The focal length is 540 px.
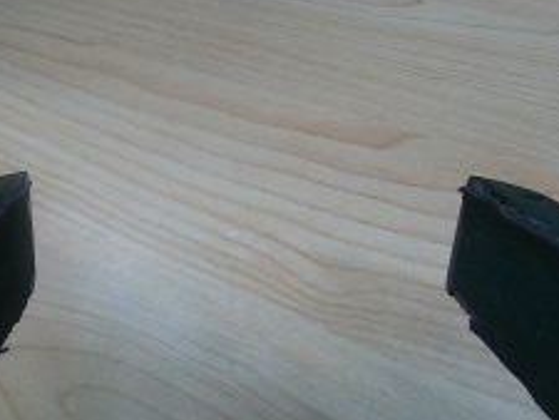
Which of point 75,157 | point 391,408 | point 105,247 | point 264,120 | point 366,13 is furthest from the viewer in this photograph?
point 366,13

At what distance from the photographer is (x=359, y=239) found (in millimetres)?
164

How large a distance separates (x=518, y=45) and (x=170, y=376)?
7.81 inches

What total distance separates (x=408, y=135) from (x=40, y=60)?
148 mm

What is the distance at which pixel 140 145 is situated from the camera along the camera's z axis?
0.595 feet

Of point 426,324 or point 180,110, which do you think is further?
point 180,110

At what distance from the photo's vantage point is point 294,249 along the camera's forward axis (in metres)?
0.159

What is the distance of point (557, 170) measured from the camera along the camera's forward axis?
0.627 feet

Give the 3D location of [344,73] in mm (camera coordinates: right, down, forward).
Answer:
(25, -54, 218)

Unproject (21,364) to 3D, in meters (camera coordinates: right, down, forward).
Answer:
(-0.064, 0.038, 0.127)

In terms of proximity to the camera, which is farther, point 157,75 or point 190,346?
point 157,75

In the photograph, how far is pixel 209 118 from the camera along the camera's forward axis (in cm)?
19.4

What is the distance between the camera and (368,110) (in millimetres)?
204

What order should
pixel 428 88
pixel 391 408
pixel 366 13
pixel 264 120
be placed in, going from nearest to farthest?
pixel 391 408 < pixel 264 120 < pixel 428 88 < pixel 366 13

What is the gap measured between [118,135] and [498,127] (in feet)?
0.438

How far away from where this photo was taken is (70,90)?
0.198 metres

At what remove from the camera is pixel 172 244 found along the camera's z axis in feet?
0.511

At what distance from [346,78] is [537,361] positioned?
0.151m

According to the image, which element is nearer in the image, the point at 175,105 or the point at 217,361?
the point at 217,361

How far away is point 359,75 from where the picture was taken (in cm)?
21.8

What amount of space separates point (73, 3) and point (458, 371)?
0.722 ft

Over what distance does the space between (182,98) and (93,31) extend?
65 millimetres

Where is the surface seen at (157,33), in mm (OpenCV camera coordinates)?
(-53, -78, 228)
